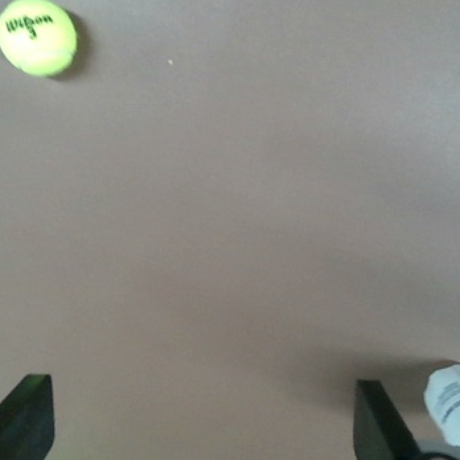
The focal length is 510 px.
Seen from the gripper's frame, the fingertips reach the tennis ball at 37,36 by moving 0.166 meters to the left, 0.194 meters up and 0.303 meters forward.
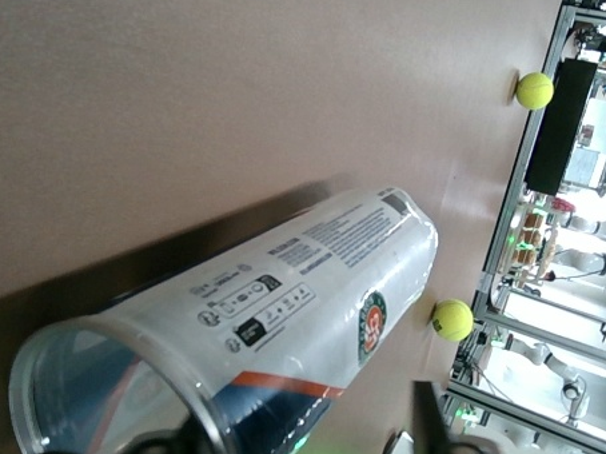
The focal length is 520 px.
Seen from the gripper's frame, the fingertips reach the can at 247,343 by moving 0.020 meters to the left, 0.033 meters up and 0.020 meters back.
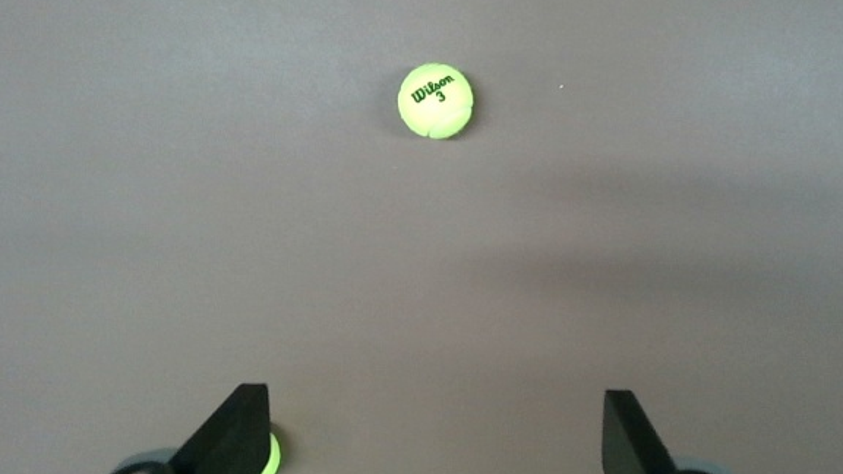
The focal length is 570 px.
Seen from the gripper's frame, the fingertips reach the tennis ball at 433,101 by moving 0.025 meters to the left, 0.125 meters up and 0.347 meters forward.
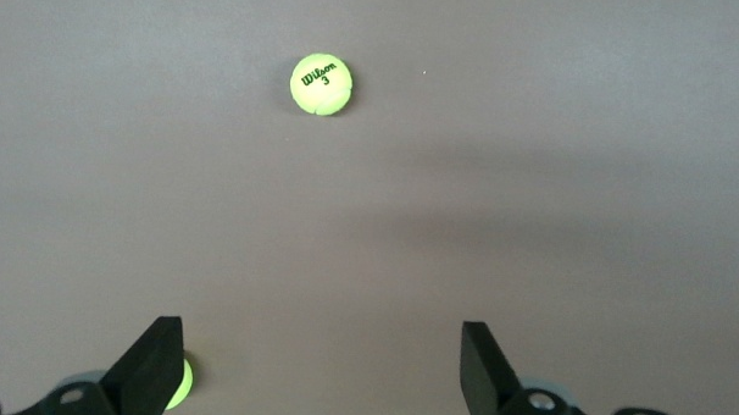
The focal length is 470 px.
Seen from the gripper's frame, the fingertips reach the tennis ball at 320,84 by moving 0.025 meters to the left, 0.121 meters up and 0.354 meters forward.
